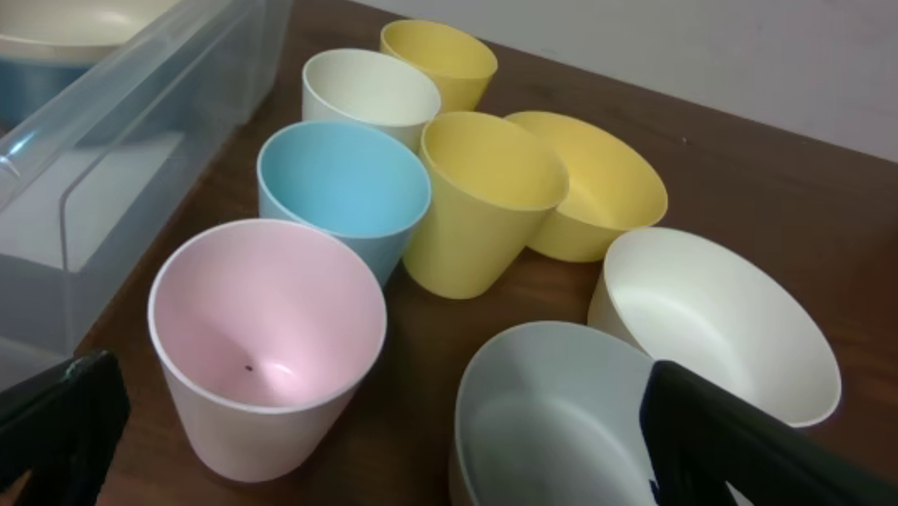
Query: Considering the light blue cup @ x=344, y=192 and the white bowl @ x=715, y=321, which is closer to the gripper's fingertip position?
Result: light blue cup
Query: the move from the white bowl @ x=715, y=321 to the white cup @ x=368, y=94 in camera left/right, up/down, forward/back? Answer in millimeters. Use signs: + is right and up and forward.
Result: -210, 138, 3
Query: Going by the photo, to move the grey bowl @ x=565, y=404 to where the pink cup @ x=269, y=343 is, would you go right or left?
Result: left
